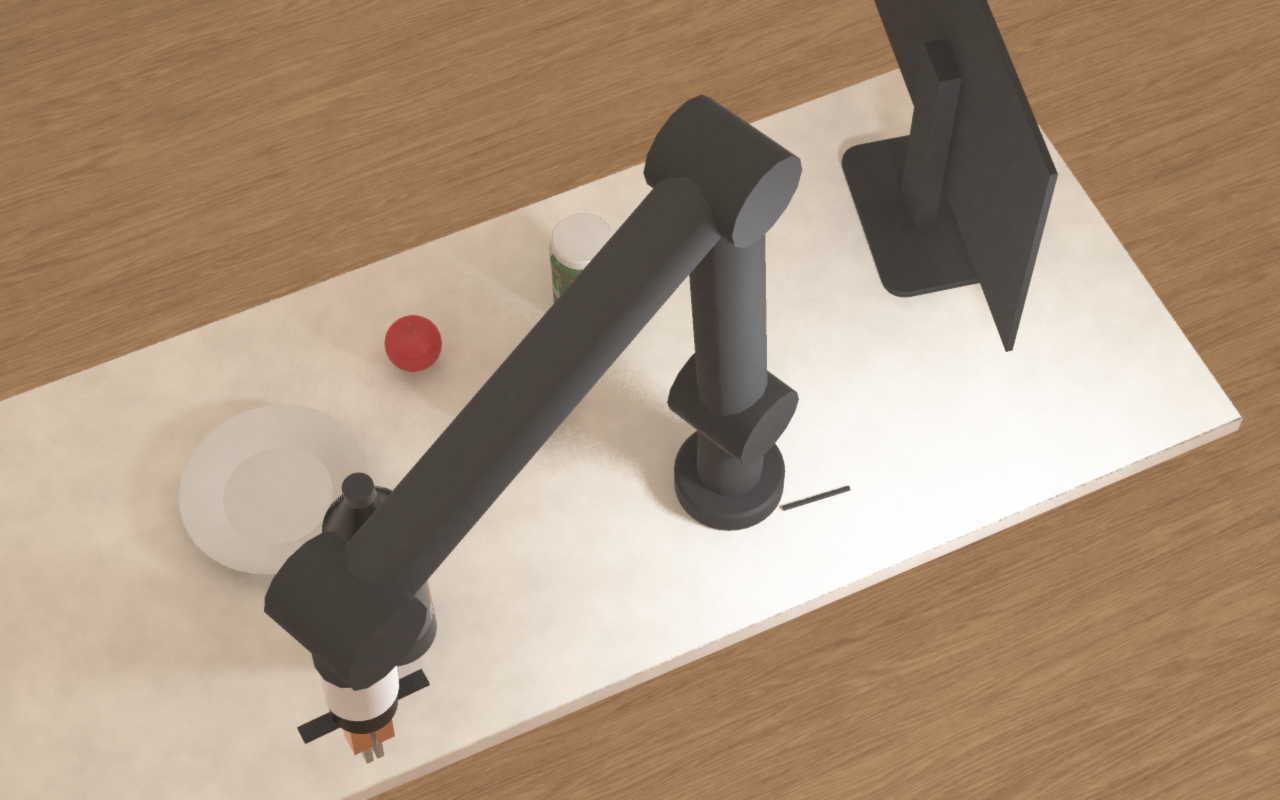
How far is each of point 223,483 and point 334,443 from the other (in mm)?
127

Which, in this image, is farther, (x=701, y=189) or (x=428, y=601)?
(x=428, y=601)

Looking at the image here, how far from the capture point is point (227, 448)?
233.9 cm

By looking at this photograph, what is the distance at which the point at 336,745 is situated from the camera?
217.3cm

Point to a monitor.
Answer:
(955,164)

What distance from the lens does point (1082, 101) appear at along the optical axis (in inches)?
149.06

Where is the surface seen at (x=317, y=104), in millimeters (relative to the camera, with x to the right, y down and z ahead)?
(-575, -527, 3804)

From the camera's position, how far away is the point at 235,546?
2280 mm

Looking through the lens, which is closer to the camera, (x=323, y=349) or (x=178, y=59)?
(x=323, y=349)

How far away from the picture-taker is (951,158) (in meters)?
2.358

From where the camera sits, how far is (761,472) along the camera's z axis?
2.289 metres

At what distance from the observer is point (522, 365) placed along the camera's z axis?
1.756 metres

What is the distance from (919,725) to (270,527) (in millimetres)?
1255

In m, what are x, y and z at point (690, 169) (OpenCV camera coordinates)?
(0.042, -0.191, 1.769)

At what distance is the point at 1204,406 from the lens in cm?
236.5

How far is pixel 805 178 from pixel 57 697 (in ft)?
3.392

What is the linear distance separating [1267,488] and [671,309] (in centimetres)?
136.7

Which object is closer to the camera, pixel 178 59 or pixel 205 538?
pixel 205 538
